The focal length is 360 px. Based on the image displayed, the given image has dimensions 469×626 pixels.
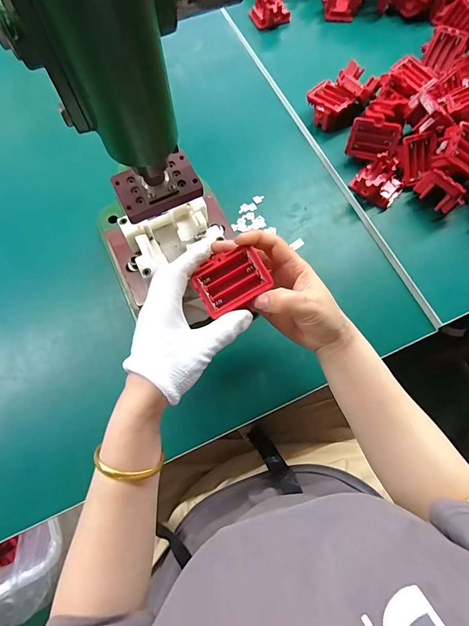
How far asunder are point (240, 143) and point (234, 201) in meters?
0.114

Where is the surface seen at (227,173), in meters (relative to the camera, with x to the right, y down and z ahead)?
(-0.011, -0.212, 0.541)

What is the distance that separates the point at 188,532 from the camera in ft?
1.386

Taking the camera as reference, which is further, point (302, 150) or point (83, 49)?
point (302, 150)

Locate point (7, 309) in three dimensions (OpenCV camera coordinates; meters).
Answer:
(-0.300, -0.005, 0.471)

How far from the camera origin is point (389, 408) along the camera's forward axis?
0.346 meters

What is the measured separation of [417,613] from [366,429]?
0.177m

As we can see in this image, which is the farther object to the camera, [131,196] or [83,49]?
[131,196]

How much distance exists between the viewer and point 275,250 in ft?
1.108

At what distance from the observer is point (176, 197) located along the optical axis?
0.322 metres

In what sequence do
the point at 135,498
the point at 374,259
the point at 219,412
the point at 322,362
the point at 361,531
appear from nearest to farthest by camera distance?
the point at 361,531 → the point at 135,498 → the point at 322,362 → the point at 219,412 → the point at 374,259

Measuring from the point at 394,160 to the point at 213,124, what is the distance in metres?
0.283

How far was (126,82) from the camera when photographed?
0.216m

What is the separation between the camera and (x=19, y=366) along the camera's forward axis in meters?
0.437

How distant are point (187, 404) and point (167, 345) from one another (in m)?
0.175

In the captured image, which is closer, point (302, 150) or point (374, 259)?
point (374, 259)

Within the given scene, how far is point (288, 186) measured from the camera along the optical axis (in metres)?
0.530

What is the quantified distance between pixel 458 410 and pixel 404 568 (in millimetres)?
1325

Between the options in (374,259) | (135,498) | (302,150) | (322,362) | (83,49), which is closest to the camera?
(83,49)

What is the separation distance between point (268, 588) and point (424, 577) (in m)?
0.092

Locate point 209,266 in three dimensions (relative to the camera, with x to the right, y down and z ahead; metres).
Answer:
(-0.024, -0.043, 0.331)

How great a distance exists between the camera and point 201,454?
525 mm

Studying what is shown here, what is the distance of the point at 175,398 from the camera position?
0.298 m
